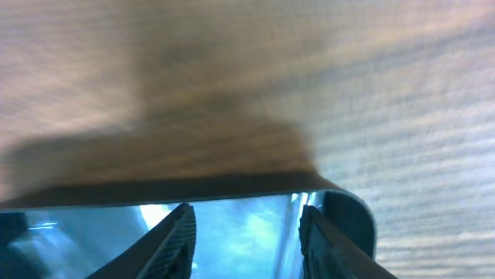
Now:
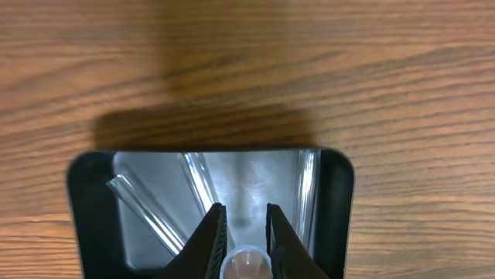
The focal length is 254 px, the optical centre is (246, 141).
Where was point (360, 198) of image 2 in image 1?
[382, 239]
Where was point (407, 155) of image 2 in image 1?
[448, 178]
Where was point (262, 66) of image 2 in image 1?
[232, 65]
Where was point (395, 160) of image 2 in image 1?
[431, 186]
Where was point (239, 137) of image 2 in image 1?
[208, 166]
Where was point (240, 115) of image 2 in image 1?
[206, 135]
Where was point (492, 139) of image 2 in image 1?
out of view
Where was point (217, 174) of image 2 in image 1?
hidden
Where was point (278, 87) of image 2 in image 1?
[258, 94]
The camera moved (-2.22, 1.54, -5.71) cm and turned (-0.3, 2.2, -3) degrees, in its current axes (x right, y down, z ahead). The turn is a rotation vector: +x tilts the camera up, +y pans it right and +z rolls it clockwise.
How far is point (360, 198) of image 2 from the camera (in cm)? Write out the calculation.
Match in image 1: (382, 239)
Lens distortion: small
Without the rotation = (382, 239) rotated by (0.3, -2.2, 3) degrees = (364, 242)
Disparity in y = 242 − 198 = 44 px
Pixels from centre = 242 − 141 = 101 px
Depth = (focal length × move down − pixels from centre × move ahead) ÷ disparity = (254 × 1.54 − 101 × (-5.71)) ÷ 44 = (391.16 − (-576.71)) ÷ 44 = 967.87 ÷ 44 = 22.0 cm
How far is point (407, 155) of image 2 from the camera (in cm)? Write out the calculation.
Match in image 1: (448, 178)
Lens distortion: small
Without the rotation = (448, 178) rotated by (0.3, -2.2, 3) degrees = (430, 186)
Disparity in y = 186 − 155 = 31 px
Pixels from centre = 186 − 141 = 45 px
Depth = (focal length × move down − pixels from centre × move ahead) ÷ disparity = (254 × 1.54 − 45 × (-5.71)) ÷ 31 = (391.16 − (-256.95)) ÷ 31 = 648.11 ÷ 31 = 20.9 cm
